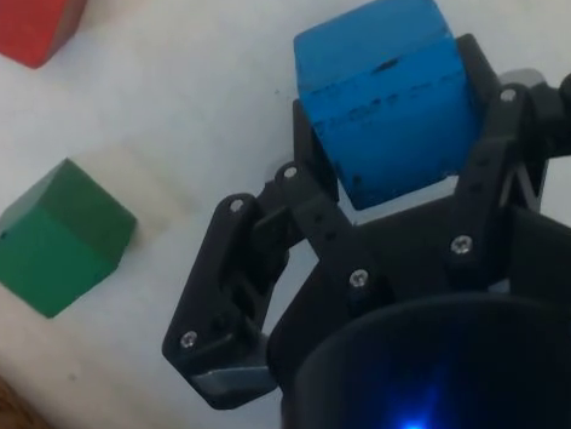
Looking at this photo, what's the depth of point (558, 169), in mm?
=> about 379 millimeters
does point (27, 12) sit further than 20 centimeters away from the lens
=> yes
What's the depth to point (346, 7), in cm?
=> about 34 centimeters
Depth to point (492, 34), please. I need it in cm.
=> about 34 centimeters
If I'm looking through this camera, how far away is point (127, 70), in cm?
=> about 36 centimeters
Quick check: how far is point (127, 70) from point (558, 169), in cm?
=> about 22 centimeters
